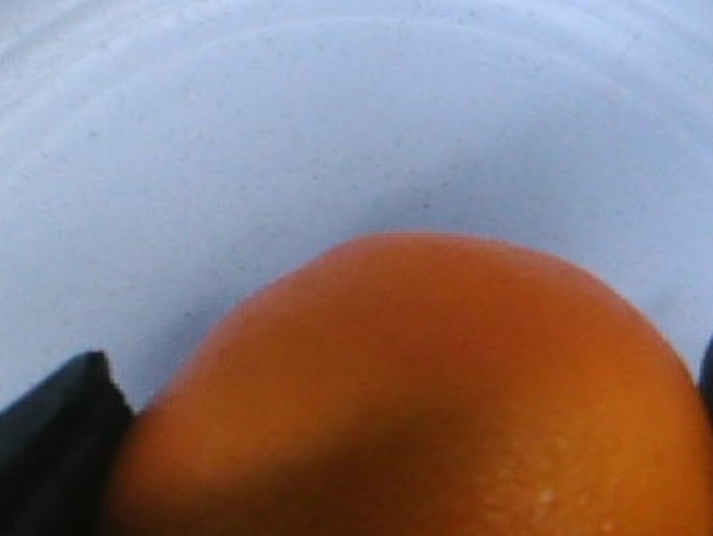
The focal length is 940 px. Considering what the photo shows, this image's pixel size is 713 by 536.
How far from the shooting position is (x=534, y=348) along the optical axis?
0.309 feet

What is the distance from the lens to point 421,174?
17.6cm

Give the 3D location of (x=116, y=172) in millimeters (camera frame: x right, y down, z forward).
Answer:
(-43, -17, 175)

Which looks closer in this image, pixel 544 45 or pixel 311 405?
pixel 311 405

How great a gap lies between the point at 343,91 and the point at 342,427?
103 millimetres

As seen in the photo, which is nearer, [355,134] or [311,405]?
[311,405]

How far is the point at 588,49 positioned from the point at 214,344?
0.106 m

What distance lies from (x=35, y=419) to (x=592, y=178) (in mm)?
114

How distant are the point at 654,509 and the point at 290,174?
104 mm

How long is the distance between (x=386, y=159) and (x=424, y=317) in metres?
0.084

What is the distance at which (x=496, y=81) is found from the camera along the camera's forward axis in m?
0.180

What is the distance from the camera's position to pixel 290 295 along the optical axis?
0.106 meters

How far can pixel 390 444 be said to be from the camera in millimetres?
88

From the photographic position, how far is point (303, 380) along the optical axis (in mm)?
94

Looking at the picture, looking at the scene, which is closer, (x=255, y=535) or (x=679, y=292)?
(x=255, y=535)

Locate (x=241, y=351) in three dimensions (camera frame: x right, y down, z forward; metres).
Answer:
(-0.012, 0.009, 0.101)

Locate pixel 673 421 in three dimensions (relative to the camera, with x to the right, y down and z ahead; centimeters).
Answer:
(3.3, 1.6, 9.6)

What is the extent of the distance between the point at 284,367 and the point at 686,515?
42mm

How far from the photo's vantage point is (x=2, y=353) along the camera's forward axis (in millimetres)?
166

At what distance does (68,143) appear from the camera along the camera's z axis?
17.5cm

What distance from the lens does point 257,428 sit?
9.3 centimetres
